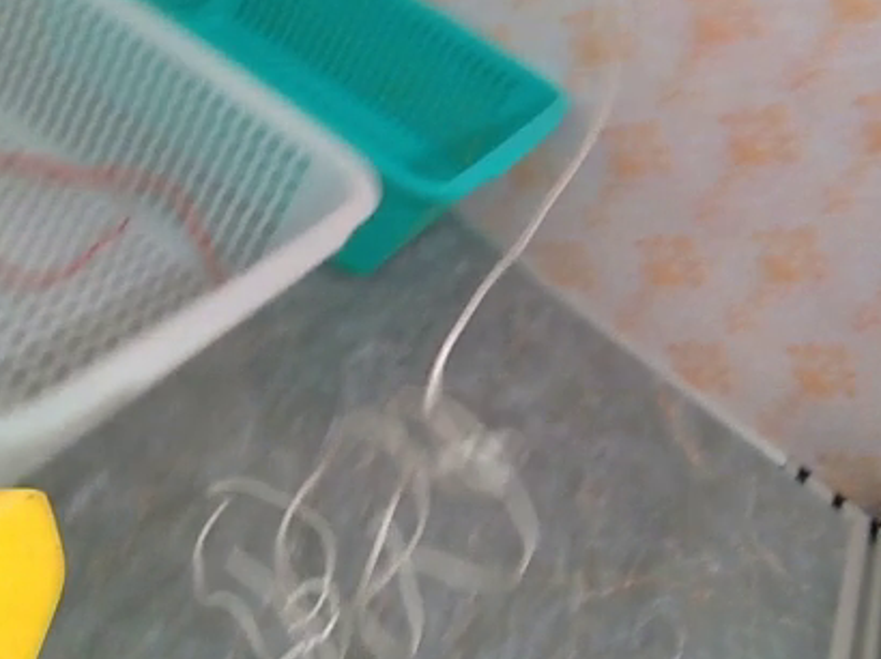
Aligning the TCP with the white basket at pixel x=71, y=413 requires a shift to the left.
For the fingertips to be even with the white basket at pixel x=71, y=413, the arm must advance 145 millimetres.
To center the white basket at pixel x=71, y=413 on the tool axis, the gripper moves 130 millimetres to the left and 102 millimetres down.
